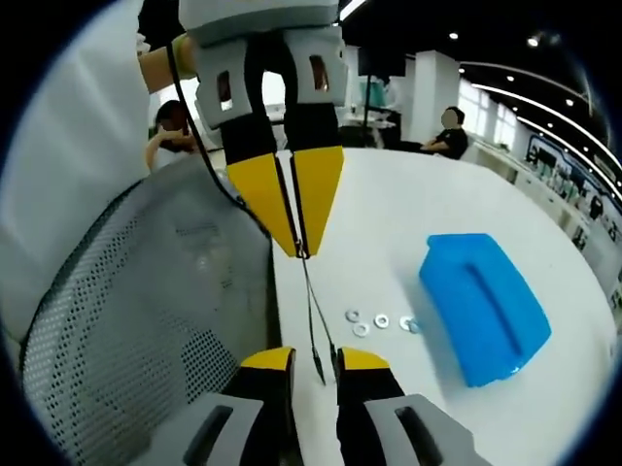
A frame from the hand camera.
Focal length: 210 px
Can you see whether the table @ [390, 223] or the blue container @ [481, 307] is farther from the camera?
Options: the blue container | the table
the table
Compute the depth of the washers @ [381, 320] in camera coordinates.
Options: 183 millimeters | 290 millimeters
183 millimeters
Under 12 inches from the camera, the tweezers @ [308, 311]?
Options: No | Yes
Yes
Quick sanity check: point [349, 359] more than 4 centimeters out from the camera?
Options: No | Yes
Yes
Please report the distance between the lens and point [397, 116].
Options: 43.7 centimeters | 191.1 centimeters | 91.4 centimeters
191.1 centimeters
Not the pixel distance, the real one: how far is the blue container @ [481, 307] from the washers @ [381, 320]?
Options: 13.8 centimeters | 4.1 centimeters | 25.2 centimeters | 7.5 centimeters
13.8 centimeters
